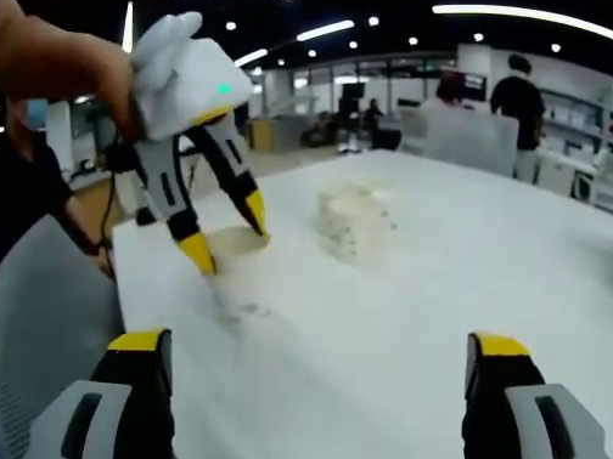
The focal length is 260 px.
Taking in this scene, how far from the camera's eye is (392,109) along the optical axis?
508.7cm

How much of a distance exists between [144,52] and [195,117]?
5.3 cm

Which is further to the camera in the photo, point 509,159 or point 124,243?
point 509,159

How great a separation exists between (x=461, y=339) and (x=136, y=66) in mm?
364

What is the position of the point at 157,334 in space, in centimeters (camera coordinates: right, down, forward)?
(-6.5, 4.6, 9.1)

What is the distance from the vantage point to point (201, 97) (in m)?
0.123

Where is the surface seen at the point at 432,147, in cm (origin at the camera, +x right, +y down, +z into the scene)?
(59.3, -38.6, 107.1)

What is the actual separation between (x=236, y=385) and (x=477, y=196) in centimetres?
73.6

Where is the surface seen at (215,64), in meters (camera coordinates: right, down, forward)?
(-0.055, -0.098, 0.124)

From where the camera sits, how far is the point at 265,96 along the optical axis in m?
5.397

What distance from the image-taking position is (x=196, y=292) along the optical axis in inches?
13.00

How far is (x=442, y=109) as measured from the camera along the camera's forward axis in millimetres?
987

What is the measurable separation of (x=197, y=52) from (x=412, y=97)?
5.924 meters

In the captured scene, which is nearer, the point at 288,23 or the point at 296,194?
the point at 296,194

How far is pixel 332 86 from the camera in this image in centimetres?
514.5

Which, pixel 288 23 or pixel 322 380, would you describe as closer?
pixel 322 380

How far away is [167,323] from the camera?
27.3 cm

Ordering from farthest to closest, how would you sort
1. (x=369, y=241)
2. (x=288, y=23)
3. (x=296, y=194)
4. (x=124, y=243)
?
(x=288, y=23) → (x=296, y=194) → (x=124, y=243) → (x=369, y=241)

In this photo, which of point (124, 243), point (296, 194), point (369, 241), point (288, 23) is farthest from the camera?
point (288, 23)

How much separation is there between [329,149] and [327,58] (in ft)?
7.133

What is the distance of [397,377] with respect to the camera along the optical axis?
0.667ft

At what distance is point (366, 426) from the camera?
16.1 cm

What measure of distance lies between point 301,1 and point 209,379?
4.446 m
